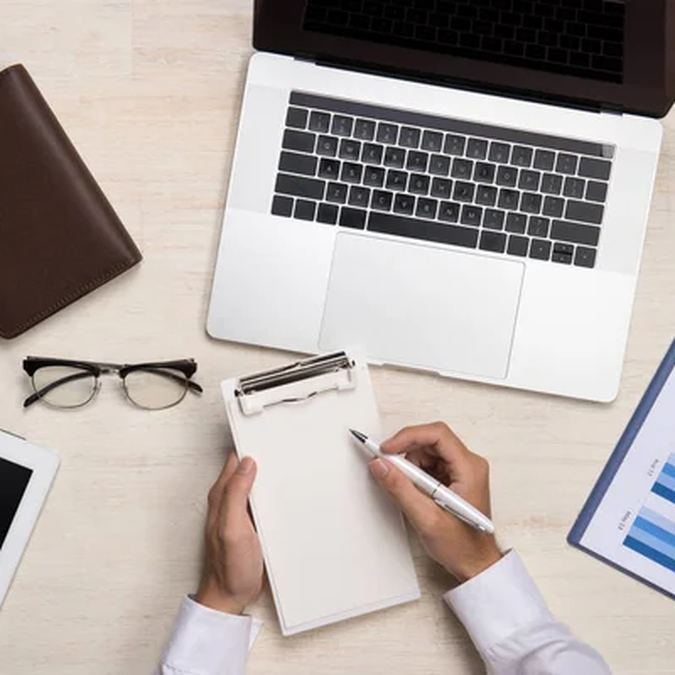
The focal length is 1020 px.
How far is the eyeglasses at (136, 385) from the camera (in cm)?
105.7
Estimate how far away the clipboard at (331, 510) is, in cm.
102.7
